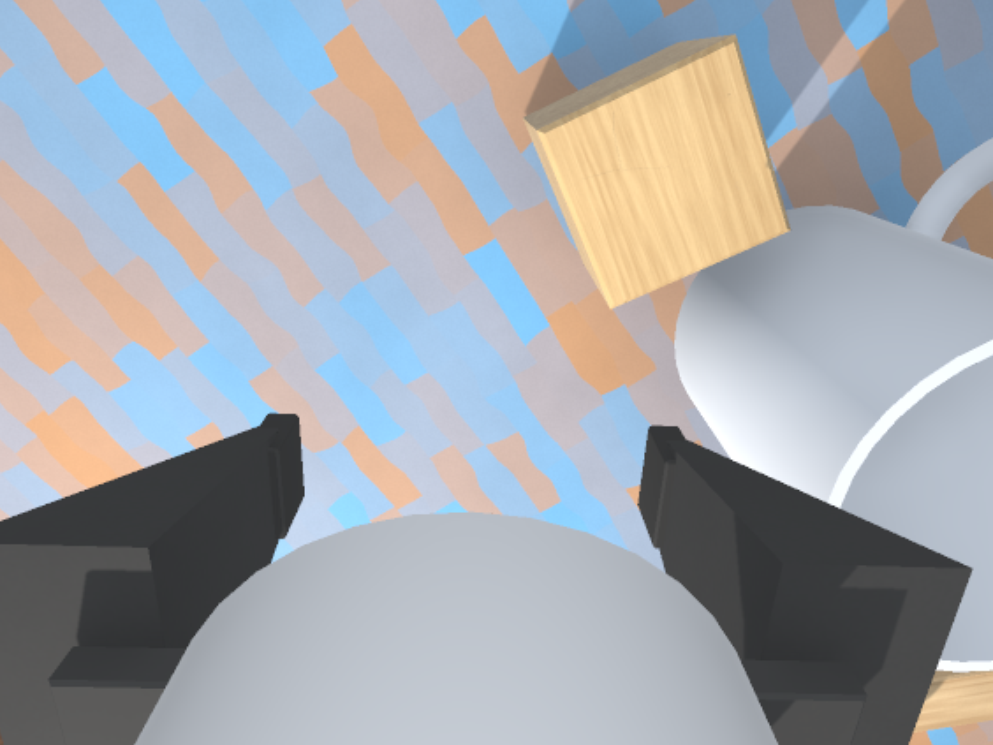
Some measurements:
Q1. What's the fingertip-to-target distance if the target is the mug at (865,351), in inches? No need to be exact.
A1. 3 in from the fingertips.

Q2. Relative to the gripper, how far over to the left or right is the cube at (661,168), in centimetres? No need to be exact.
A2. 4 cm to the right, roughly.

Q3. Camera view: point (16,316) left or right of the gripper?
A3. I'd say left.

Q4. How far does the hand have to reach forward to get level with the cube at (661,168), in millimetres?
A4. Something like 44 mm.

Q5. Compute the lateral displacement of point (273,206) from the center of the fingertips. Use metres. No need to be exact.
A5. Just about 0.06 m to the left.

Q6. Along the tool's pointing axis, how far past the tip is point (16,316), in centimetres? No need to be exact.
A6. 9 cm or so.

